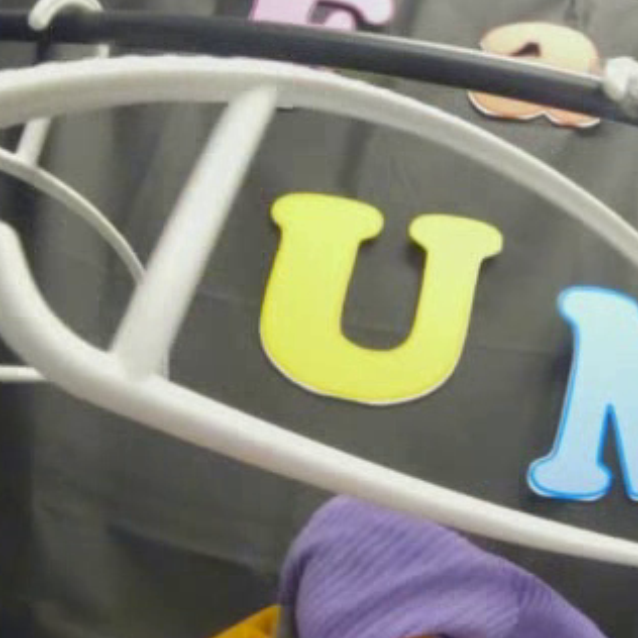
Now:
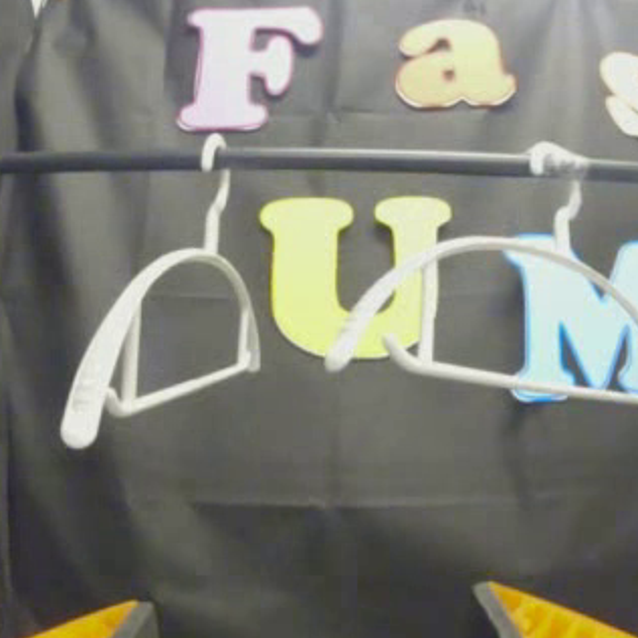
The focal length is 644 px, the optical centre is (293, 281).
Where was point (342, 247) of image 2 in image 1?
[361, 262]
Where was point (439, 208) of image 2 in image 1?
[489, 237]
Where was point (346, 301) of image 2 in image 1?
[351, 328]
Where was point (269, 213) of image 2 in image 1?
[284, 205]
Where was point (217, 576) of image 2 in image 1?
[119, 614]
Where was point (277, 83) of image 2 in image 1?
hidden
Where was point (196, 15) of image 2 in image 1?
out of view
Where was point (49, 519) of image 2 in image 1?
out of view
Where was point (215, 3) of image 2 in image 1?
out of view
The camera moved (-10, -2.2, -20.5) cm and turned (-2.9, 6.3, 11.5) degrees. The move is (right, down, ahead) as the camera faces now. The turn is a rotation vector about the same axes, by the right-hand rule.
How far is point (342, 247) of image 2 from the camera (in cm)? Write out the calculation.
Same point in image 1: (361, 262)
Lens distortion: small
Without the rotation = (361, 262) rotated by (2.9, -6.3, -11.5) degrees = (282, 224)
Shift in x = 282 - 342 = -60 px
Pixels from centre = 282 - 293 = -11 px
Depth = (focal length × move right - pixels from centre × move ahead) / shift = (644 × (-10) - (-11) × (-20.5)) / (-60) = (-6440 - 225.5) / (-60) = -6665.5 / (-60) = 111.1 cm
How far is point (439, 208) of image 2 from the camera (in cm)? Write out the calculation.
Same point in image 1: (489, 237)
Lens distortion: too large to triangulate
Depth ≈ 112.0 cm
